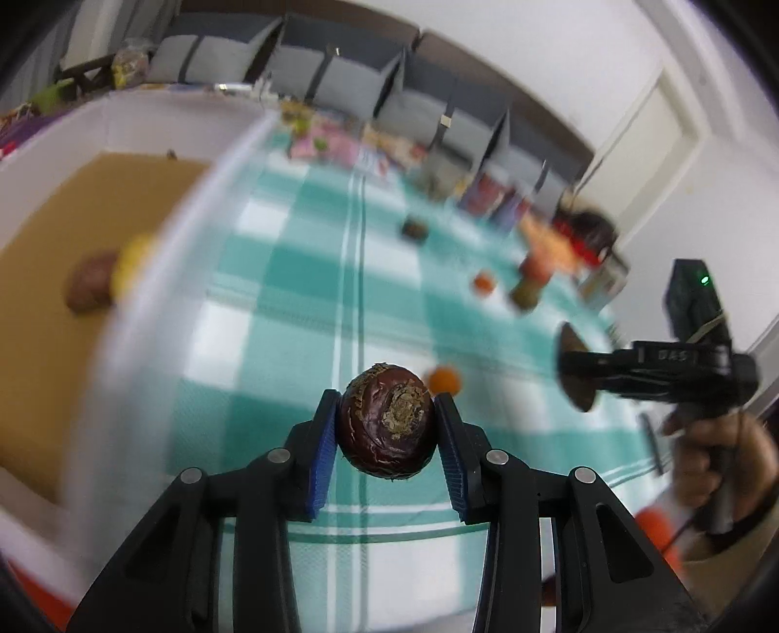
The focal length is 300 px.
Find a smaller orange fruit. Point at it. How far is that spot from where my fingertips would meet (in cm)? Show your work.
Where the fingertips would meet: pixel (385, 401), depth ~ 13.1 cm
Smaller orange fruit: pixel (444, 379), depth ~ 26.2 cm
Ahead = object depth - fingertip depth = 26.2 - 13.1 = 13.1 cm
Right of the fingertips ~ 5.3 cm
Down from the fingertips ~ 1.5 cm
Straight-line distance = sqrt(ahead**2 + right**2 + down**2) = sqrt(13.1**2 + 5.3**2 + 1.5**2) = 14.2 cm
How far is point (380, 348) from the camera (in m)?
0.279
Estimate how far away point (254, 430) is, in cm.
18.4
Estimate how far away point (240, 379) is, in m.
0.201
